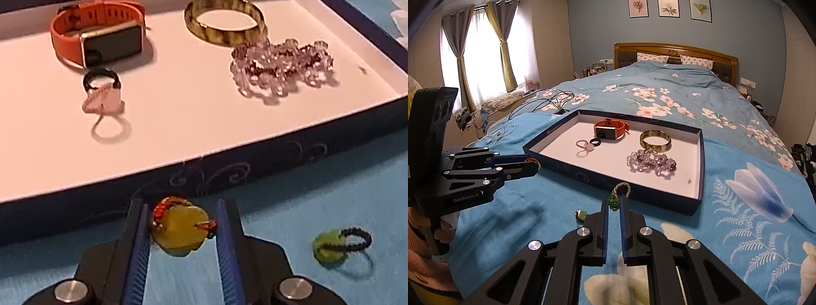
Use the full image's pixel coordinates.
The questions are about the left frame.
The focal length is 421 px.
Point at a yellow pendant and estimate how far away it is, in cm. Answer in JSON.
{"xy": [178, 228], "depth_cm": 12.1}
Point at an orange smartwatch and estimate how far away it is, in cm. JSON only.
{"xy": [101, 40], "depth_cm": 25.8}
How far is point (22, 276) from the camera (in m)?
0.160
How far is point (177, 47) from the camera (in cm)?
29.2
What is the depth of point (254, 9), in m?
0.325
